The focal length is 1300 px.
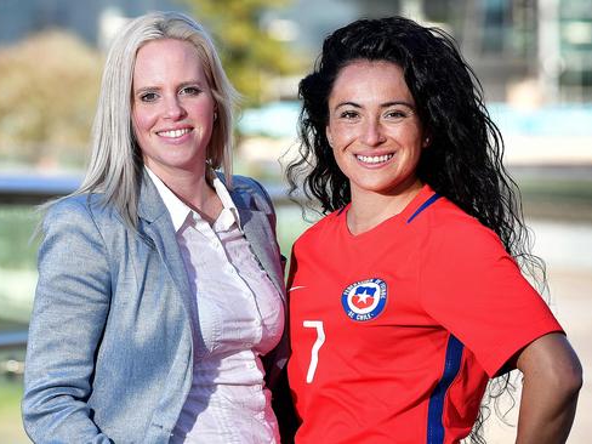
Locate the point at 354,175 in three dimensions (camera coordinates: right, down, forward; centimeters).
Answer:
(13, -10, 288)

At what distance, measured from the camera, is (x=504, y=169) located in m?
3.06

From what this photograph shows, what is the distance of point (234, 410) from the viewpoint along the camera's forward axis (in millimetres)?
2763

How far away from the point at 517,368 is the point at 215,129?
102 centimetres

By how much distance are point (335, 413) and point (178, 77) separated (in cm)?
80

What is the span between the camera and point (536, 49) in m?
61.6

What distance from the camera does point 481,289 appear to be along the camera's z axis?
2.50 meters

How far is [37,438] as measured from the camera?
8.38 feet

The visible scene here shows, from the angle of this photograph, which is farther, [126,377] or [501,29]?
[501,29]

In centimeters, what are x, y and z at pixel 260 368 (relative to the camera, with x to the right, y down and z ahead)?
(-8, 32, 285)

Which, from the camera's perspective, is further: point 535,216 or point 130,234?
point 535,216

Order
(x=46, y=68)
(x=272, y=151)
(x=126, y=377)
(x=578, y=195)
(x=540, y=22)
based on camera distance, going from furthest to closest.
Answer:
(x=540, y=22) > (x=46, y=68) > (x=272, y=151) > (x=578, y=195) > (x=126, y=377)

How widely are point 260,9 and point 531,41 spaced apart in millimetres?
30362

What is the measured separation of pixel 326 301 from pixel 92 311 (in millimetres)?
540

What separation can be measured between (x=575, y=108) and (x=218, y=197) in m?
52.9

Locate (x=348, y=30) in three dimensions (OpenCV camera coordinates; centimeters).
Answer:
(12, -43, 294)

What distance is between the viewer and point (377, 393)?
267cm

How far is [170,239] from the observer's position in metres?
2.69

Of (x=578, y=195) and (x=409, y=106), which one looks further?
(x=578, y=195)

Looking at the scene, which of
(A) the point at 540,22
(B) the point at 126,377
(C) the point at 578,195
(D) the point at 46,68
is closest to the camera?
(B) the point at 126,377

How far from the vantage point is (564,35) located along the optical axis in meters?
61.6

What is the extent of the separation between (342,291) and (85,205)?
0.58 meters

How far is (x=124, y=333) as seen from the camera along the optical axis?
253 centimetres
